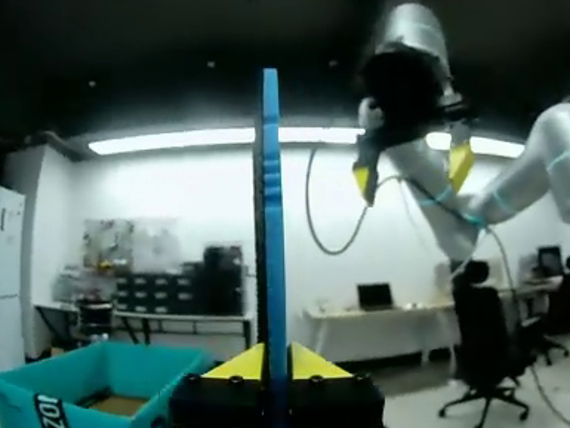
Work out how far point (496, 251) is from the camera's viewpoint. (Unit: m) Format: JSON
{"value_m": 3.25}

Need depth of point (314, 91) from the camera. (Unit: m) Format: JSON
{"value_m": 3.21}

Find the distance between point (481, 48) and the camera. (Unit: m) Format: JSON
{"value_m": 2.53}

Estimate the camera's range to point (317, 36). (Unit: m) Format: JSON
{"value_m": 2.68}

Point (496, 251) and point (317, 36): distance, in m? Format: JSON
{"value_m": 3.22}

